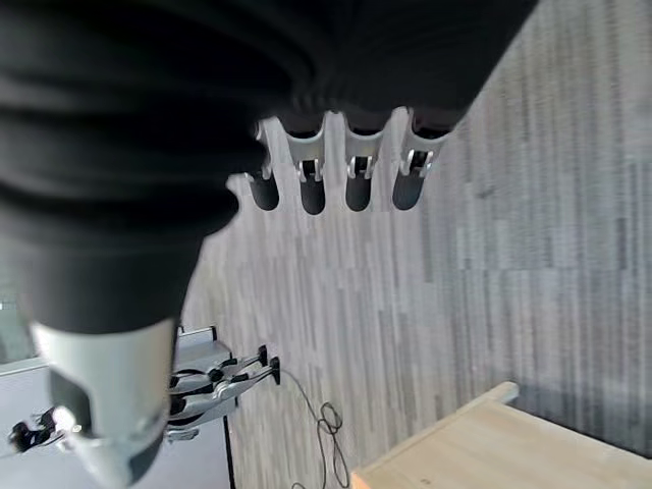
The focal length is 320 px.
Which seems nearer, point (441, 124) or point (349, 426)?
point (441, 124)

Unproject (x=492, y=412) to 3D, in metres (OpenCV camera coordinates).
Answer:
(0.337, 0.282, 0.598)

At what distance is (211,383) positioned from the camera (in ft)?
5.507

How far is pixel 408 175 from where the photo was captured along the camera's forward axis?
140mm

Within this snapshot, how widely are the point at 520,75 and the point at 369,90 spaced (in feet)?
2.533

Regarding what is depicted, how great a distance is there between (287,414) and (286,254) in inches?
33.56

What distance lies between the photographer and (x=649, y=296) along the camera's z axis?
50.9 centimetres

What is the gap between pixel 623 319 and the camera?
54.1 centimetres

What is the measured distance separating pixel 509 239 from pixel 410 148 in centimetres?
68.0

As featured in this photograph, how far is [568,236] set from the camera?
1.960 feet

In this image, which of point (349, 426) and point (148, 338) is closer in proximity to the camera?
point (148, 338)

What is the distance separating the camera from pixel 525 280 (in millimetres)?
670

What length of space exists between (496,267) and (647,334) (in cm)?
26.4

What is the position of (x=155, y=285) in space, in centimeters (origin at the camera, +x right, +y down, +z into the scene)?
(-3.3, 0.5, 6.8)

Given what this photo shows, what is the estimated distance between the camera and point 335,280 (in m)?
1.250

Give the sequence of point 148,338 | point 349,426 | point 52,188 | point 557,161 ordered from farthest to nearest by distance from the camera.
point 349,426 → point 557,161 → point 148,338 → point 52,188

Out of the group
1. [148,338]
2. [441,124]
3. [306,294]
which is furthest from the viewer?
[306,294]

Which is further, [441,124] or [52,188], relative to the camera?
[441,124]

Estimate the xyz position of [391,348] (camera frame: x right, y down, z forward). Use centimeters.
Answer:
(25.7, 28.2, 102.2)

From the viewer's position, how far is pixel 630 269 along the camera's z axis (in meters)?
0.528

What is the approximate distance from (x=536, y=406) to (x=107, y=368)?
84.1 cm

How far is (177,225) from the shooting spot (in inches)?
2.43

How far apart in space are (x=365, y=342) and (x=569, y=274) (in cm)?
65.6
